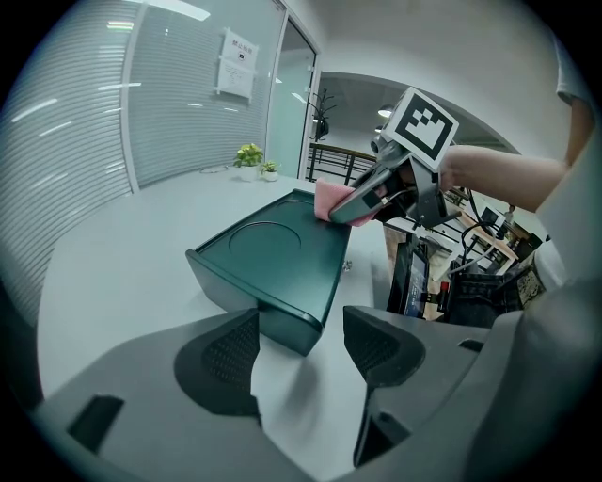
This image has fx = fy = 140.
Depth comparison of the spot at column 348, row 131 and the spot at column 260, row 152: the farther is the spot at column 348, row 131.
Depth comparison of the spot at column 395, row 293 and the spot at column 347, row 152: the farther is the spot at column 347, row 152.
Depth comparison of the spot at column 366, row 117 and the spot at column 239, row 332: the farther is the spot at column 366, row 117.
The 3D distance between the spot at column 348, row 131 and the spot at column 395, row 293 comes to 433.1 centimetres.
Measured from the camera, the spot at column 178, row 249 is 20.1 centimetres away.
